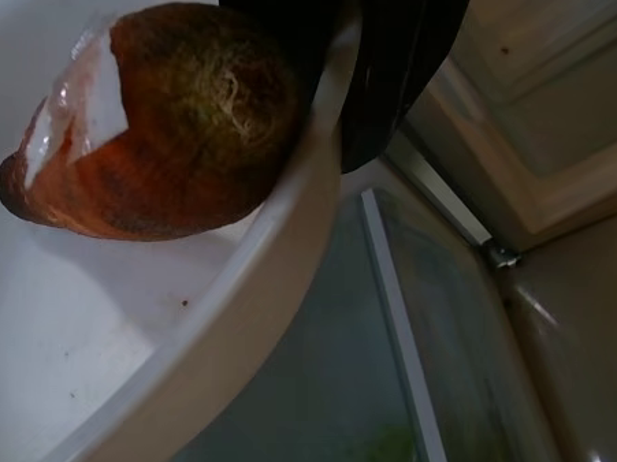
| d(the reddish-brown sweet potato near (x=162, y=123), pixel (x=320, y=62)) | 24 millimetres. |
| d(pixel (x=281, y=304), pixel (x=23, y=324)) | 94 millimetres. |
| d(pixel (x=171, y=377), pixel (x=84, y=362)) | 76 millimetres. |
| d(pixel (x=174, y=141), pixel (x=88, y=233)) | 36 millimetres. |
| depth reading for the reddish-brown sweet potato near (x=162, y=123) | 63 millimetres. |
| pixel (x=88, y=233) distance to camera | 90 millimetres. |
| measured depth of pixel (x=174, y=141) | 64 millimetres. |
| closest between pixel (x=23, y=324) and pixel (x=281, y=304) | Pixel (x=281, y=304). |
